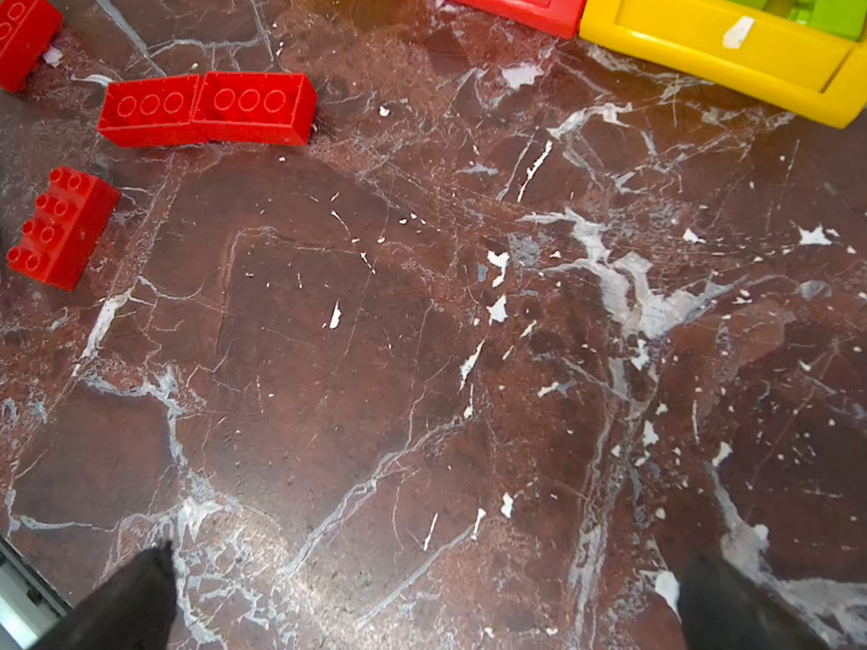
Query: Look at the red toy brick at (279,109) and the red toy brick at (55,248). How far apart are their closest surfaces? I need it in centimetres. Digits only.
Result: 6.8
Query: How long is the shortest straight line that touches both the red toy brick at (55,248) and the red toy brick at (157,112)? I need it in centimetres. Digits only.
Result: 2.4
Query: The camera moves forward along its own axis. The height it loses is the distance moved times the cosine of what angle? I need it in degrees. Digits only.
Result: 16
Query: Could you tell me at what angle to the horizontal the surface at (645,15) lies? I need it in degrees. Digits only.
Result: 45
